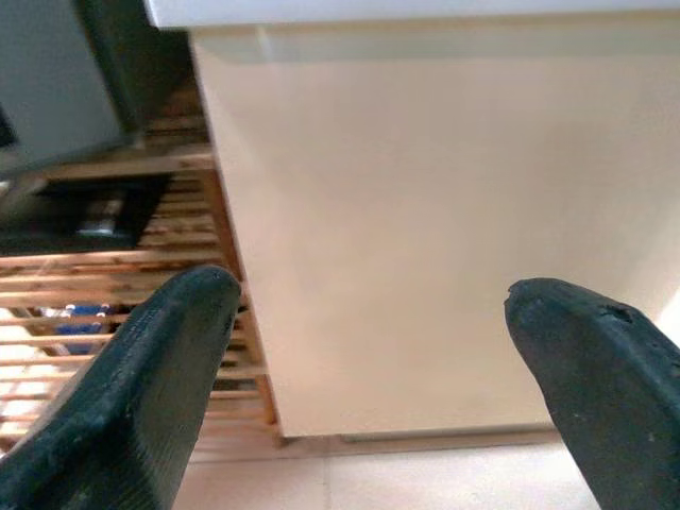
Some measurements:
Q1. Find the real distance, not the image one, between the spot at pixel column 283, row 21 and the spot at pixel column 173, row 478.
A1. The distance from the spot at pixel column 283, row 21 to the spot at pixel column 173, row 478 is 30.4cm.

Q2. Which is closer to the camera if you compare the spot at pixel column 173, row 478 and the spot at pixel column 230, row 446?
A2. Of the spot at pixel column 173, row 478 and the spot at pixel column 230, row 446, the lower depth value goes to the spot at pixel column 173, row 478.

Q3. In terms of distance to the camera, which is greater: the spot at pixel column 579, row 429 or the spot at pixel column 304, row 157?
A3. Of the spot at pixel column 579, row 429 and the spot at pixel column 304, row 157, the more remote from the camera is the spot at pixel column 304, row 157.

Q4. So how far away from us is the spot at pixel column 238, row 26 in this picture?
A4. In this image, the depth of the spot at pixel column 238, row 26 is roughly 30.5cm.

Q5. Calculate the distance from the spot at pixel column 230, row 446 to the spot at pixel column 238, row 26.
A5. A straight line from the spot at pixel column 230, row 446 to the spot at pixel column 238, row 26 would be 76.7cm long.

Q6. From the camera, how far is the spot at pixel column 303, row 97?
A6. The estimated depth of the spot at pixel column 303, row 97 from the camera is 34.1cm.

